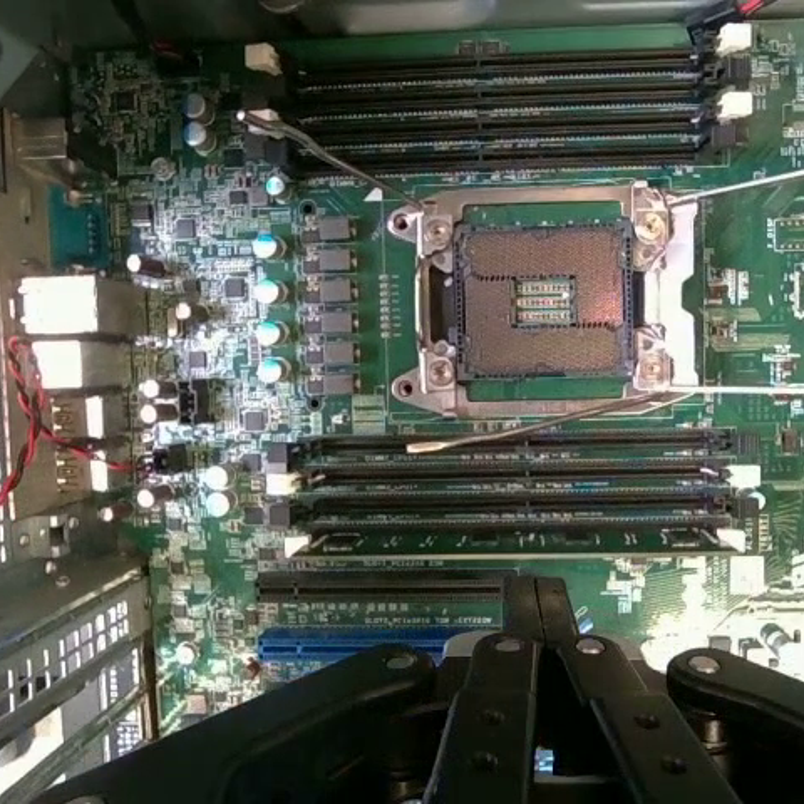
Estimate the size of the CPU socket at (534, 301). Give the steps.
Physical size ≈ 5.7 cm
Edges: (457, 302), (630, 300)
Size in the image = √((630 - 457)² + (302 - 300)²) = 173 px
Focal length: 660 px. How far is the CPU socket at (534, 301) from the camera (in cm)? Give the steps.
Depth = focal length × physical size / size in the image = 660 × 5.7 / 173 = 21.7 cm
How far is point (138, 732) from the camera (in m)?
0.228
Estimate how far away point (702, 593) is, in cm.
22.4
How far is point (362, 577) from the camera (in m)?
0.225
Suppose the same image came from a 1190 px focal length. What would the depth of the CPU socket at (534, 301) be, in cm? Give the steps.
Depth = focal length × physical size / size in the image = 1190 × 5.7 / 173 = 39.2 cm
